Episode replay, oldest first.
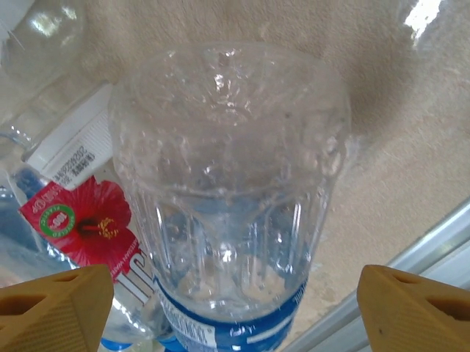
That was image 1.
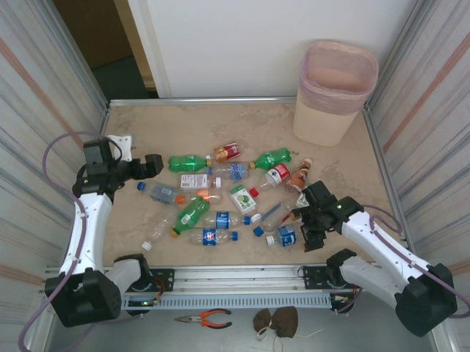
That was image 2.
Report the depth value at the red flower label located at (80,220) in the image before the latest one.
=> Depth: 12.0 cm.
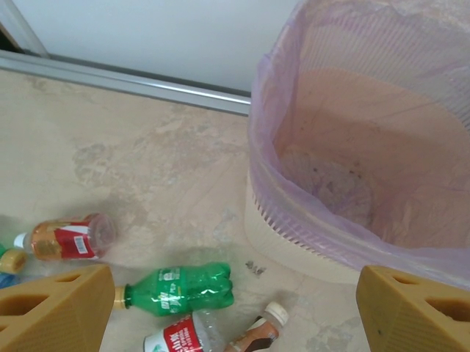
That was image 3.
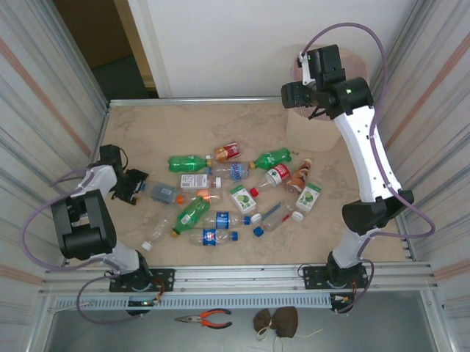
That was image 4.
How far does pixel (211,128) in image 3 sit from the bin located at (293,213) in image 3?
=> It comes to 38.5 cm.
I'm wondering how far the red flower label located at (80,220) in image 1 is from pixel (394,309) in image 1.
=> Approximately 11.6 cm.
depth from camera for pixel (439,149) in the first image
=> Around 10.8 cm.
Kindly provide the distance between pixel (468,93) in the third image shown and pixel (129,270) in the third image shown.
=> Best guess: 48.4 cm.
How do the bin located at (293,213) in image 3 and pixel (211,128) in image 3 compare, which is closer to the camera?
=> The bin located at (293,213) in image 3 is in front.
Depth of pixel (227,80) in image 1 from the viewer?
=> Approximately 10.6 cm.
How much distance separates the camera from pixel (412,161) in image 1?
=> Roughly 11.4 cm from the viewpoint.
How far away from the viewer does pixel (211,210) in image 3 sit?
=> 47.6 cm or so.
